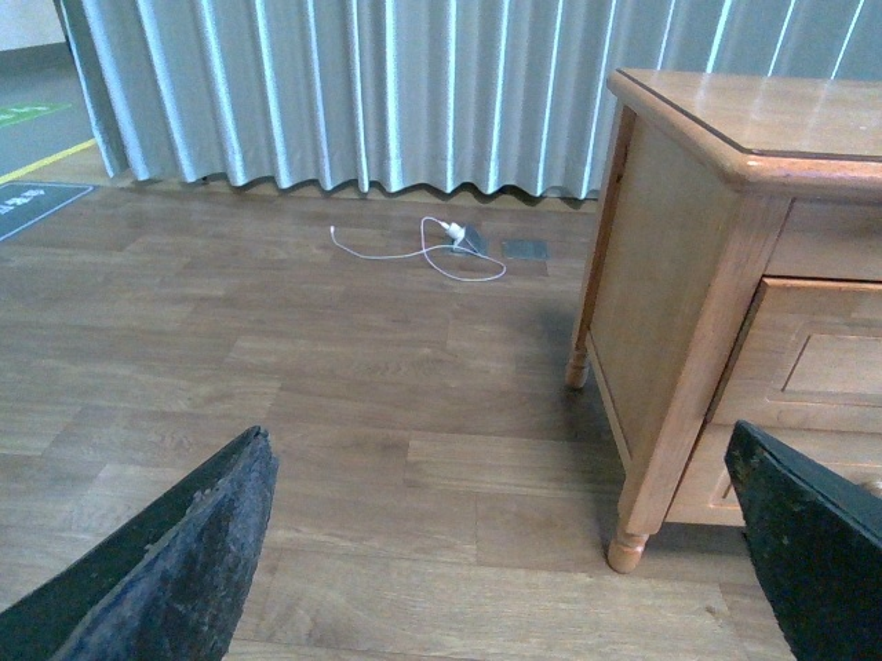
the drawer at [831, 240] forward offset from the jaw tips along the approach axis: 31 centimeters.
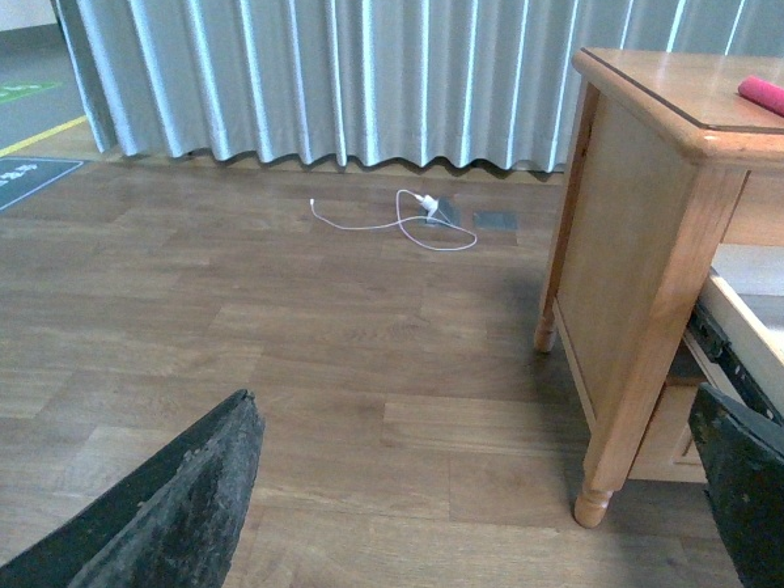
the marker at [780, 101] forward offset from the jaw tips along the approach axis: 35 centimeters.
